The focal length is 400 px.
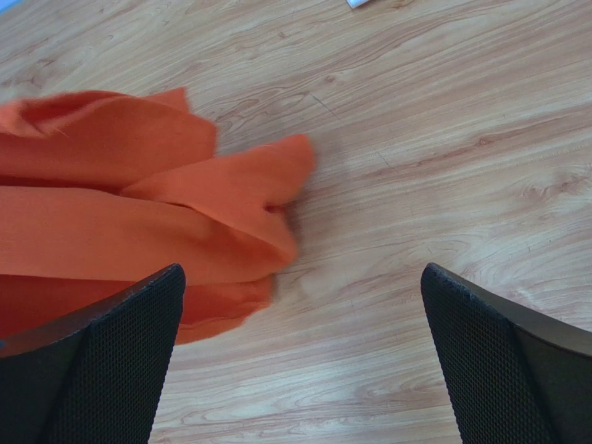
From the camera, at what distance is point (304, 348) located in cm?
35.6

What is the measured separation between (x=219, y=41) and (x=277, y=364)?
1.182ft

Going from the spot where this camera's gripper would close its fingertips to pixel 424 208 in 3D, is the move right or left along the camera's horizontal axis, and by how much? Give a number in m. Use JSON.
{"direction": "right", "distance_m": 0.108}

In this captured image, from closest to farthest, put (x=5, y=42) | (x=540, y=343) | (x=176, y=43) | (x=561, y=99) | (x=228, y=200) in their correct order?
1. (x=540, y=343)
2. (x=228, y=200)
3. (x=561, y=99)
4. (x=176, y=43)
5. (x=5, y=42)

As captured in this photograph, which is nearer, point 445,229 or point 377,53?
point 445,229

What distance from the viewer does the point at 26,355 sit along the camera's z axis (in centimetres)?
6.8

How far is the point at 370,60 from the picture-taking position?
1.264 feet

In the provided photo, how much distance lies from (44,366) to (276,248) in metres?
0.253

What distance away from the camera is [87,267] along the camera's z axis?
22.7 centimetres

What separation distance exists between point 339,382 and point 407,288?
0.325 feet

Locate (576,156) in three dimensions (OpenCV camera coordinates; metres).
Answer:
(0.220, -0.051, 0.304)

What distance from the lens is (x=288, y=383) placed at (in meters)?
0.355

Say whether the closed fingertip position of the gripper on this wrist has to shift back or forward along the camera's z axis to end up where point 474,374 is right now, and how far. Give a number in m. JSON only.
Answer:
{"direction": "back", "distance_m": 0.047}

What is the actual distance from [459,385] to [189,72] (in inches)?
17.85

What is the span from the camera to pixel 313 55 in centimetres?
41.0

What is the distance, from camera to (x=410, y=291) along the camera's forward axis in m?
0.331

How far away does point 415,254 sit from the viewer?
1.100ft

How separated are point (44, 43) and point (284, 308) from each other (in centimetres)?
53.4

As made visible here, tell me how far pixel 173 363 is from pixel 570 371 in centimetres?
39.5

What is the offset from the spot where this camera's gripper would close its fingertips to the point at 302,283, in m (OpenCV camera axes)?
(0.003, 0.040, 0.218)

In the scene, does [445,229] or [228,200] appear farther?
[445,229]

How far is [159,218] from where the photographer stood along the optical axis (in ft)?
0.859

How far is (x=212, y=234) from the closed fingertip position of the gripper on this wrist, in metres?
0.156

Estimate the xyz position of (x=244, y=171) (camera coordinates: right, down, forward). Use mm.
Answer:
(-37, -36, 286)

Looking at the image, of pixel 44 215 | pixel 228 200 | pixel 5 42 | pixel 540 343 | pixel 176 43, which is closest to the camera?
pixel 540 343

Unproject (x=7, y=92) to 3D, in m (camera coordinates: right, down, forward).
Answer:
(-0.426, -0.191, 0.592)

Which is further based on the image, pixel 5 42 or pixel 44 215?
pixel 5 42
